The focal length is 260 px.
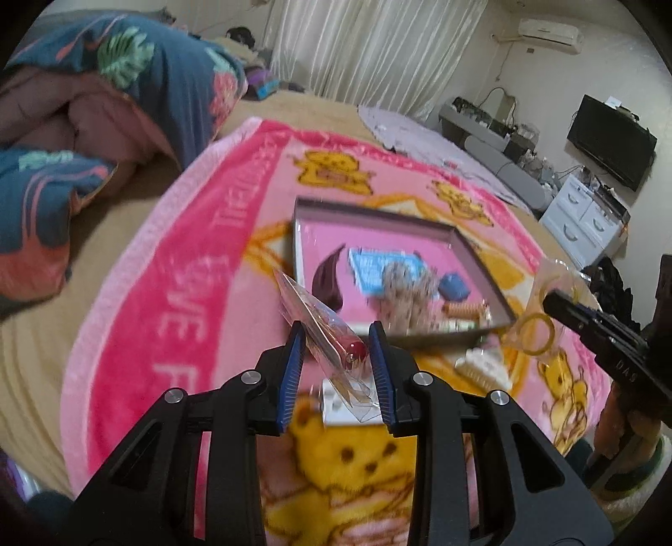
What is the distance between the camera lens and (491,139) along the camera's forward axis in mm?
1890

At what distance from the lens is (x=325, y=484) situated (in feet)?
0.484

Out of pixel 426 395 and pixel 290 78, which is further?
pixel 290 78

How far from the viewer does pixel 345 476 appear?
0.156 m

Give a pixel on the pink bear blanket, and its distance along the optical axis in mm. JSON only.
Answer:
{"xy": [167, 303], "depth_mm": 226}

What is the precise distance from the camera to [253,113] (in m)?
0.827

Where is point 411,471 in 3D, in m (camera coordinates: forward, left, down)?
(0.167, -0.067, 0.177)

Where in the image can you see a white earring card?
(336, 402)

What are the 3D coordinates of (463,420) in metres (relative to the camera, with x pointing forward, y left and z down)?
(0.059, -0.038, 0.045)

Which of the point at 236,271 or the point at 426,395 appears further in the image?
the point at 236,271

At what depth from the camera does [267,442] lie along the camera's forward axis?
16.3 cm

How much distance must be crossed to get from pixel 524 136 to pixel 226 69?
252.5 cm

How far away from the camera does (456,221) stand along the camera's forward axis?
0.556 meters

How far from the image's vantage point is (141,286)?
0.744 feet

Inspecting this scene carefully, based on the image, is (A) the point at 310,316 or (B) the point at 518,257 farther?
(B) the point at 518,257

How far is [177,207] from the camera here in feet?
1.081

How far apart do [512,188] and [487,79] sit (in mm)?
1778

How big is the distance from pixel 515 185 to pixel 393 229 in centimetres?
187.1

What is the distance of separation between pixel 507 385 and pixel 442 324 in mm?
113
